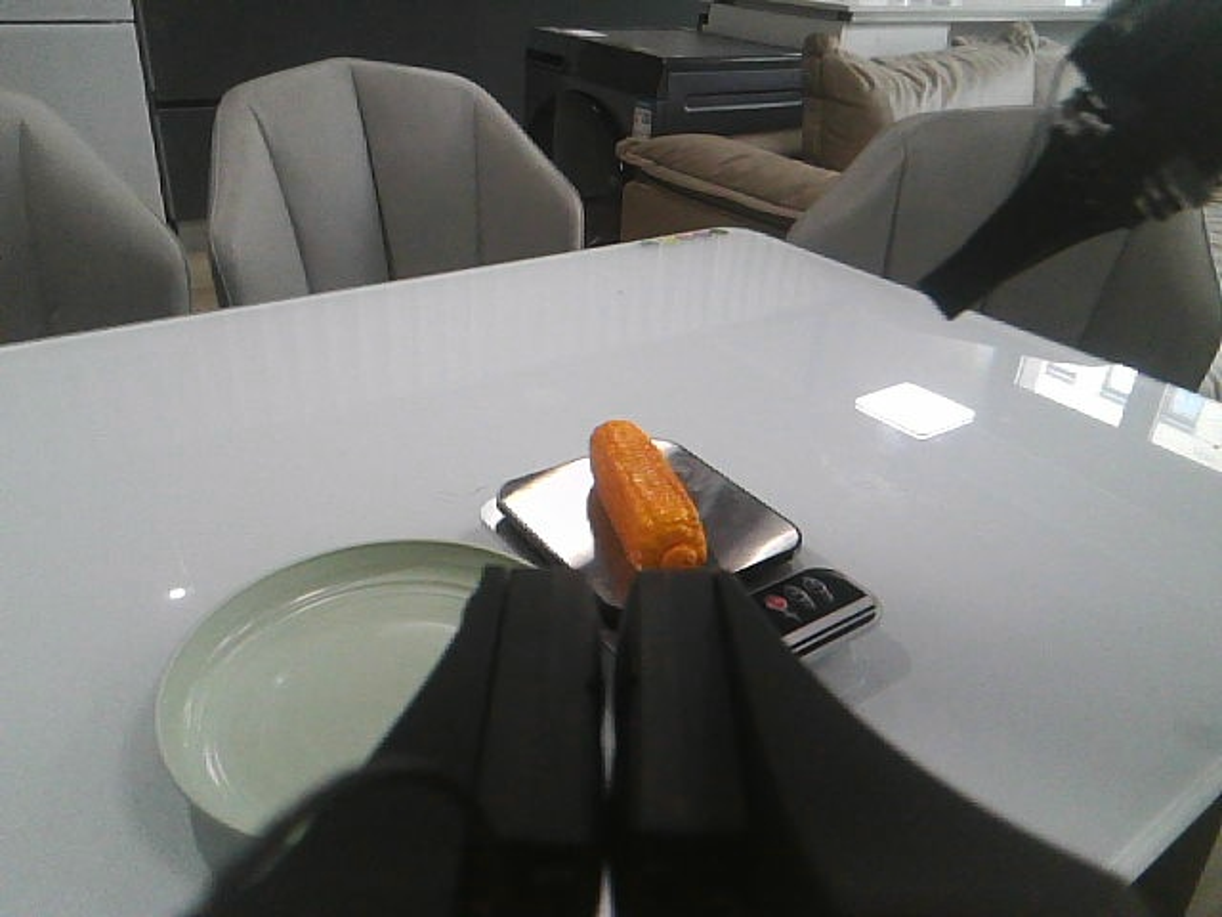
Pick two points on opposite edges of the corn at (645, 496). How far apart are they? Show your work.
Real span ≈ 4.4 cm
Edges: (607, 516), (678, 480)
Span in pixels = √((678 - 607)² + (516 - 480)²) = 80 px
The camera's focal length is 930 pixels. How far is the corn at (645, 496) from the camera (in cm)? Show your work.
Distance from the camera = focal length × real span / span in pixels = 930 × 4.4 / 80 = 51.2 cm
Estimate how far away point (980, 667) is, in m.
0.50
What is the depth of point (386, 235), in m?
1.33
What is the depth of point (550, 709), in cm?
8.4
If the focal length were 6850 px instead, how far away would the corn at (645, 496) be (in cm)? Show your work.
Distance from the camera = focal length × real span / span in pixels = 6850 × 4.4 / 80 = 376.8 cm
